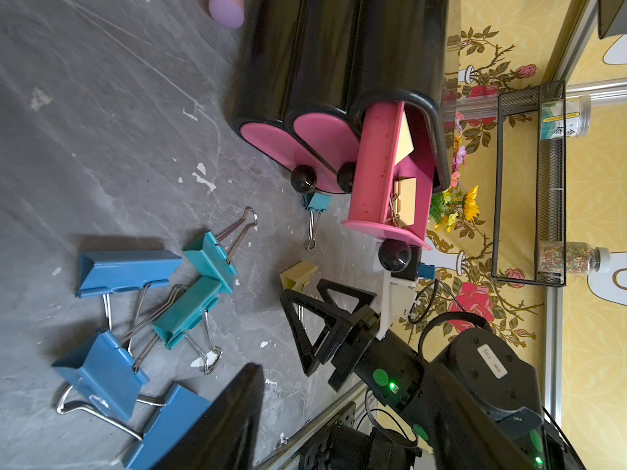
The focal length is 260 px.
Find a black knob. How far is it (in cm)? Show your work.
Pixel: (394, 253)
Opposite edges: (378, 250), (410, 260)
Apparent size = √((410 − 378)² + (260 − 250)²) = 34 px
Physical size ≈ 3.2 cm
Depth = focal length × physical size ÷ apparent size = 260 × 3.2 ÷ 34 = 24.5 cm
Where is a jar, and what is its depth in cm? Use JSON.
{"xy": [586, 258], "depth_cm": 51.9}
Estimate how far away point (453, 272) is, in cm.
72.8
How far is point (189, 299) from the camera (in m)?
0.21
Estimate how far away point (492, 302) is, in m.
0.68
